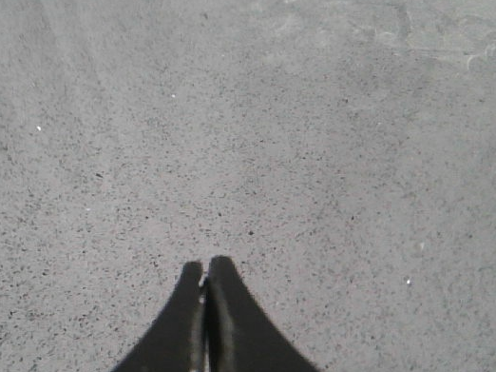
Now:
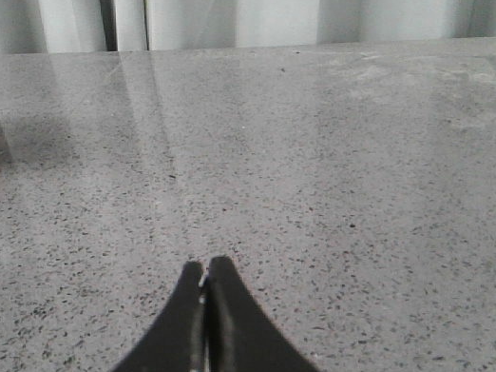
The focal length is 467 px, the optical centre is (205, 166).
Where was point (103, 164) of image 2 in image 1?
[32, 158]
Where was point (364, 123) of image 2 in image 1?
[274, 101]
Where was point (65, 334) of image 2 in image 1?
[21, 359]
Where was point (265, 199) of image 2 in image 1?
[182, 203]
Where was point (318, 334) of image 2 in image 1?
hidden
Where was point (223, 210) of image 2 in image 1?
[146, 218]
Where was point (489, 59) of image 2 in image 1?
[398, 9]
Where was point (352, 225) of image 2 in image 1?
[251, 234]
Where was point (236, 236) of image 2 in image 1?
[156, 248]
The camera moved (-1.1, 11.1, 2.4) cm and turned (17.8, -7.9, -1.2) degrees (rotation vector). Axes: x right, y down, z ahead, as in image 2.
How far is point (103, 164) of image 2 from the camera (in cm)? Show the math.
Same point in image 1: (32, 158)
Lens distortion: small
Without the rotation = (32, 158) rotated by (-17.8, 7.9, 1.2) degrees = (96, 302)
Disparity in y = 302 - 164 = 138 px
Pixels from centre = 302 - 166 = 136 px
Depth = (focal length × move down - pixels from centre × move ahead) / disparity = (467 × 11.1 - 136 × 2.4) / 138 = (5183.7 - 326.4) / 138 = 4857.3 / 138 = 35.2 cm
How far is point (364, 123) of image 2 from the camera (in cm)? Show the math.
Same point in image 1: (274, 101)
Lens distortion: small
Without the rotation = (274, 101) rotated by (-17.8, 7.9, 1.2) degrees = (343, 250)
Disparity in y = 250 - 123 = 127 px
Pixels from centre = 250 - 166 = 84 px
Depth = (focal length × move down - pixels from centre × move ahead) / disparity = (467 × 11.1 - 84 × 2.4) / 127 = (5183.7 - 201.6) / 127 = 4982.1 / 127 = 39.2 cm
